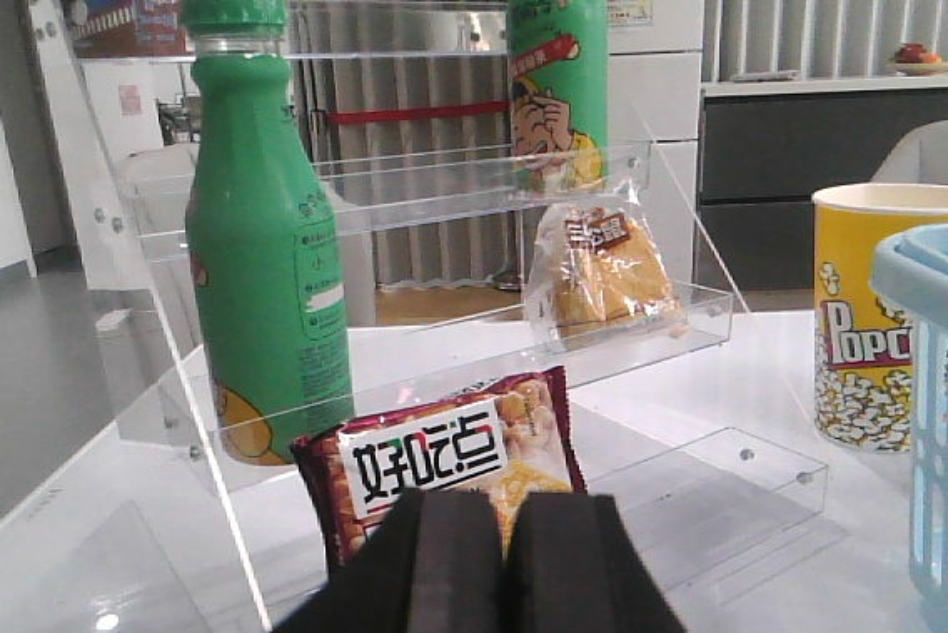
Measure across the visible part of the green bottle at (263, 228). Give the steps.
Real size: about 6.5 cm
Edge pixels: (185, 238), (336, 219)
Size in the image = sqrt((336 - 185)^2 + (238 - 219)^2) = 152 px
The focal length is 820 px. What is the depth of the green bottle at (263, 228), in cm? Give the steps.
Distance = focal length * real size / size in the image = 820 * 6.5 / 152 = 35.1 cm
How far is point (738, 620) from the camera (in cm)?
42.5
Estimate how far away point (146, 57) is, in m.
0.454
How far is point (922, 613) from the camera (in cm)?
42.1
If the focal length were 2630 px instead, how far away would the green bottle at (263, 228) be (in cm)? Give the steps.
Distance = focal length * real size / size in the image = 2630 * 6.5 / 152 = 112.5 cm
